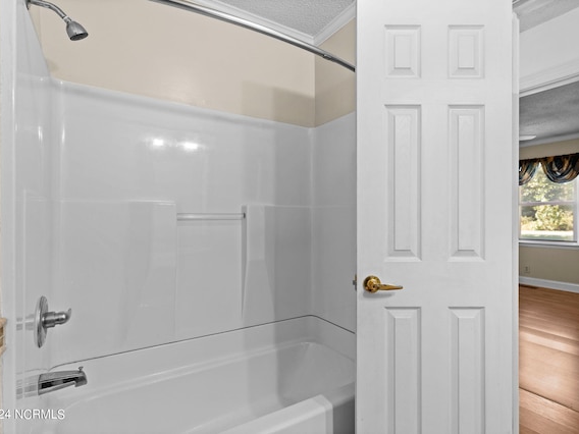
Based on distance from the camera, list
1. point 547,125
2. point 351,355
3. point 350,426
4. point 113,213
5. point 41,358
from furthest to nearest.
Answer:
point 547,125
point 351,355
point 113,213
point 350,426
point 41,358

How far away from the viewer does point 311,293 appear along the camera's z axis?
236 cm

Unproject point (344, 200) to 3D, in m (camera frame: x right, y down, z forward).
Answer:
(0.35, -0.11, 2.13)

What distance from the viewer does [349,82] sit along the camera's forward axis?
2.16 m

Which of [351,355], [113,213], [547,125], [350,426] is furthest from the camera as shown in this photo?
[547,125]

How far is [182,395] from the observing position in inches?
69.7

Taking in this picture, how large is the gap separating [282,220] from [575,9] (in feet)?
7.28

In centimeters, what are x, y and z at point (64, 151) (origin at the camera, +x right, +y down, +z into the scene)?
(-104, -31, 160)

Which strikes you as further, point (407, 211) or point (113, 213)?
point (113, 213)

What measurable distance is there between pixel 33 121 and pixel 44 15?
0.95 m

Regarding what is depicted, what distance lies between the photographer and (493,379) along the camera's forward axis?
133 centimetres

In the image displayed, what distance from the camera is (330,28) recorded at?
2.36 metres

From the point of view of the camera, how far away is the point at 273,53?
2.28 m

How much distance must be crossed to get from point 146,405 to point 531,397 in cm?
234

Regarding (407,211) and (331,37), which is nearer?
(407,211)

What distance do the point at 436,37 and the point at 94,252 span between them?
5.92 ft

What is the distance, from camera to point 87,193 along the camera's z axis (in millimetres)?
1638

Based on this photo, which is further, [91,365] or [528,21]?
[528,21]

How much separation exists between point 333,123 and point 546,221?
579 cm

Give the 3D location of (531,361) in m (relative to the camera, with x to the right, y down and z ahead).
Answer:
(2.00, 1.19, 2.72)

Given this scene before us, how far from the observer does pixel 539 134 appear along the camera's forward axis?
223 inches

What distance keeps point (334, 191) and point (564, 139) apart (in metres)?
5.73

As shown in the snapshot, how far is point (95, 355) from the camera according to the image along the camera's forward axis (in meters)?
1.64
